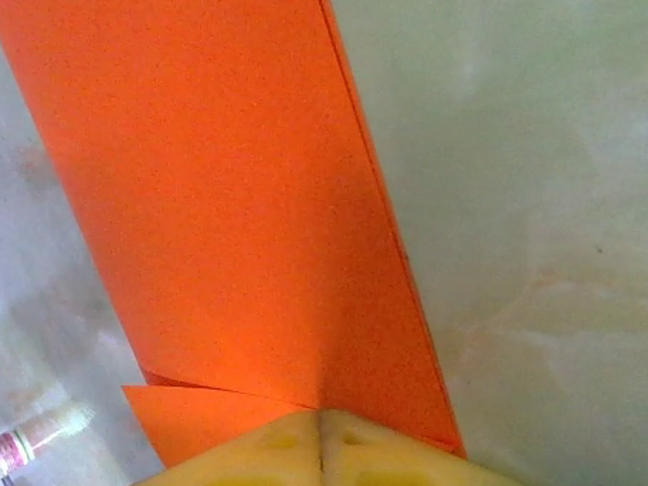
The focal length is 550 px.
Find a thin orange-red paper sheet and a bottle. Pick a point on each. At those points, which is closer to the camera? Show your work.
Thin orange-red paper sheet: pixel (160, 12), depth ≈ 8.5 cm
Bottle: pixel (13, 448), depth ≈ 40.9 cm
Comparison: 8.5 < 40.9
Answer: thin orange-red paper sheet
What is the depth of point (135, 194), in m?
0.114
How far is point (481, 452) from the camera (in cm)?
7.1
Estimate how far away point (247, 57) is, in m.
0.075
